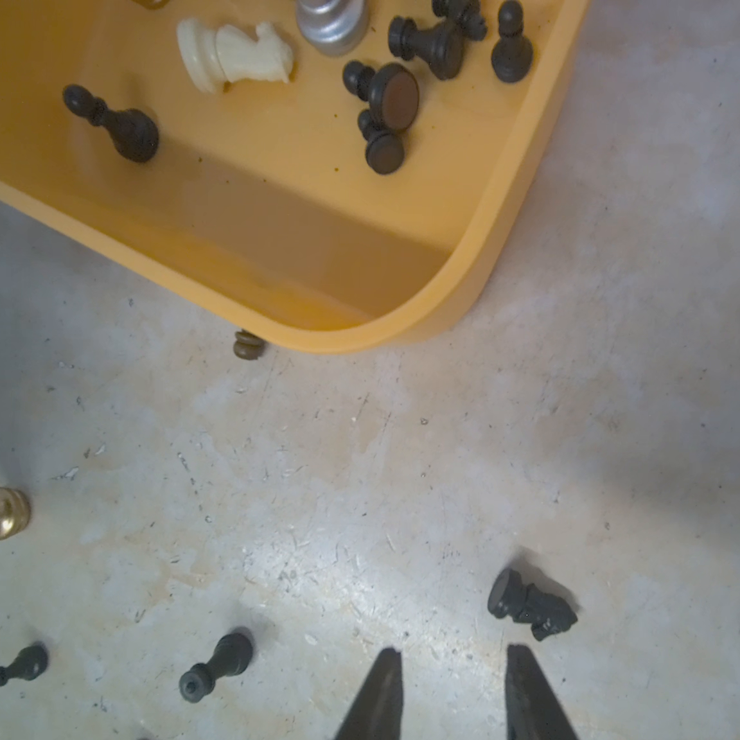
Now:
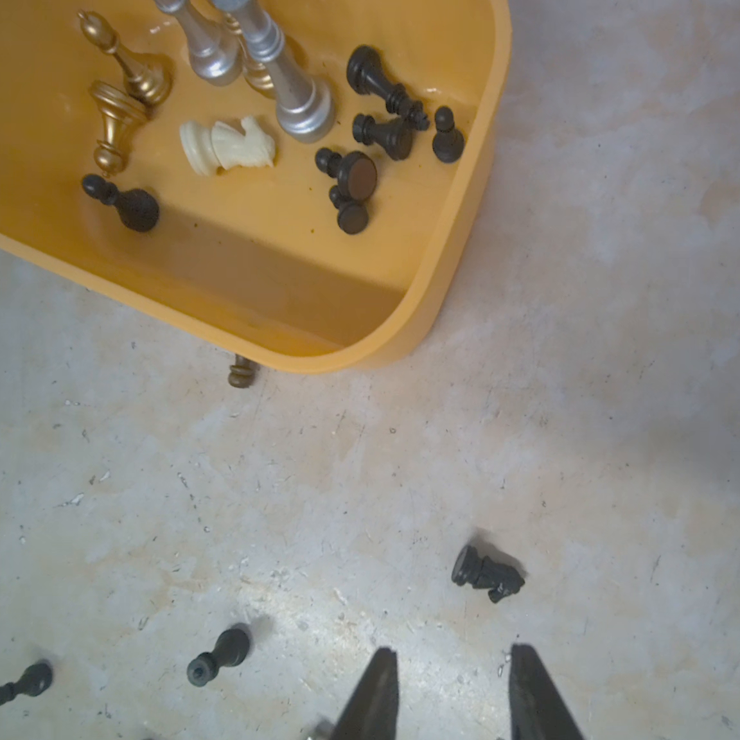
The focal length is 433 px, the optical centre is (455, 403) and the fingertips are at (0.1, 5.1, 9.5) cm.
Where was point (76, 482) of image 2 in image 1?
[70, 454]
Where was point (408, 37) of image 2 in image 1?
out of view
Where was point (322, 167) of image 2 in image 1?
[351, 87]
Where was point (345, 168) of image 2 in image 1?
[378, 87]
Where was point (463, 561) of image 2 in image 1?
[504, 590]
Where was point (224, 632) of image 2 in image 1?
[225, 635]
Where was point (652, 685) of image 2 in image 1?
out of view
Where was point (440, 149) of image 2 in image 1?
[501, 64]
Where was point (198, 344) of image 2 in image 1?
[199, 307]
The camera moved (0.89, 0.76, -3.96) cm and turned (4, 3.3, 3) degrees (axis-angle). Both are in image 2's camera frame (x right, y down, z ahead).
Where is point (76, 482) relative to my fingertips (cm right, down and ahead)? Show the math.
Match in image 1: (70, 454)
Lens distortion: small
Without the rotation = (70, 454) rotated by (-4, -3.3, -3) degrees = (22, 511)
Shift in x = 22 − 76 = -54 px
Pixels from centre = 22 − 455 = -433 px
Depth = (focal length × move right − pixels from centre × move ahead) / shift = (433 × 0.89 − (-433) × (-3.96)) / (-54) = (385.37 − 1714.68) / (-54) = -1329.31 / (-54) = 24.6 cm
Right of the camera ≈ -21.7 cm
Down from the camera ≈ 4.1 cm
From the fingertips = (right, down, depth) − fingertips = (-21.7, 4.1, 24.6) − (0.1, 5.1, 9.5) = (-21.8, -1.0, 15.1) cm
Would closing now pinch that exact spot? no
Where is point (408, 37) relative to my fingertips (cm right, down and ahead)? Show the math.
Match in image 1: out of view, so can't triangulate
Depth by eye ≈ 20.9 cm
Right of the camera ≈ -2.3 cm
Down from the camera ≈ -16.5 cm
From the fingertips = (right, down, depth) − fingertips = (-2.3, -16.5, 20.9) − (0.1, 5.1, 9.5) = (-2.4, -21.6, 11.4) cm
Would closing now pinch that exact spot? no
